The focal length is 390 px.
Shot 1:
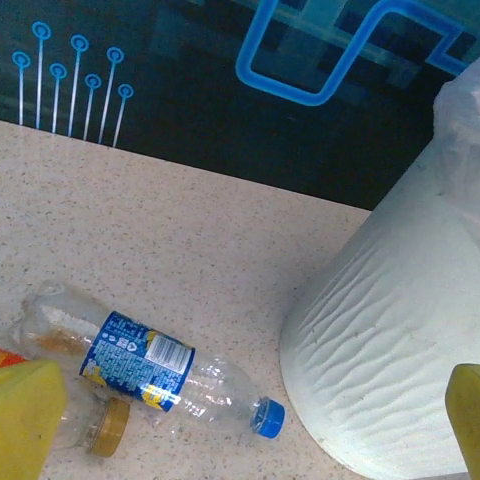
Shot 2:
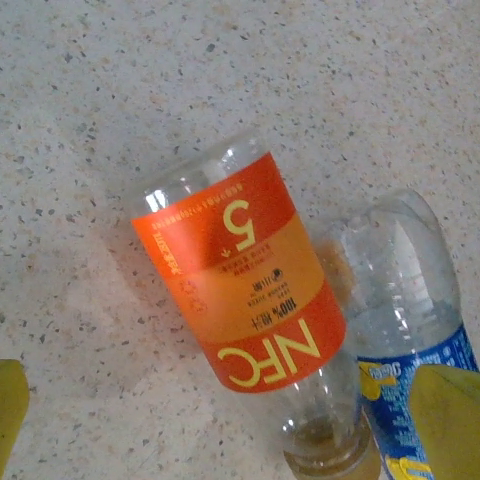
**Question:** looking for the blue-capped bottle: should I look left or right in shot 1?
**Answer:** Left.

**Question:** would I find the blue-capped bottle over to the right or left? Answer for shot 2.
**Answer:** Right.

